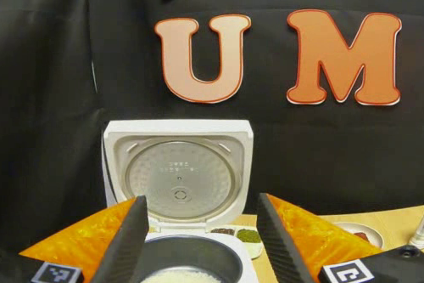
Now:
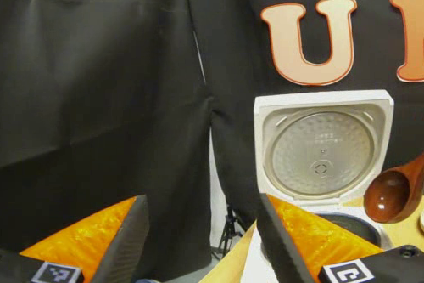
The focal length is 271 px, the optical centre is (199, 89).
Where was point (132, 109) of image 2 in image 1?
[15, 120]
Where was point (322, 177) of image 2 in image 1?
[183, 202]
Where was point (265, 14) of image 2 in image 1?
[158, 27]
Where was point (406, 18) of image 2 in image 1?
[302, 39]
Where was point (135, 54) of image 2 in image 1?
[21, 64]
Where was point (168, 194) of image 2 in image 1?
[57, 205]
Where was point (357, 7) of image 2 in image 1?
[251, 25]
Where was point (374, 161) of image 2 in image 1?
[237, 189]
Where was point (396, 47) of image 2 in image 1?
[288, 68]
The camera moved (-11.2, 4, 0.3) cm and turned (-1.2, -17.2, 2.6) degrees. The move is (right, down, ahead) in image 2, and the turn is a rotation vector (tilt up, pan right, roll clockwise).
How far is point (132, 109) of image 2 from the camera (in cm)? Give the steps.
Match in image 1: (15, 120)
Lens distortion: too large to triangulate
Depth by eye ~ 77.3 cm
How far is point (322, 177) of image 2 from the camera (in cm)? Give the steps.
Match in image 1: (183, 202)
Lens distortion: too large to triangulate
Depth by eye ~ 44.1 cm
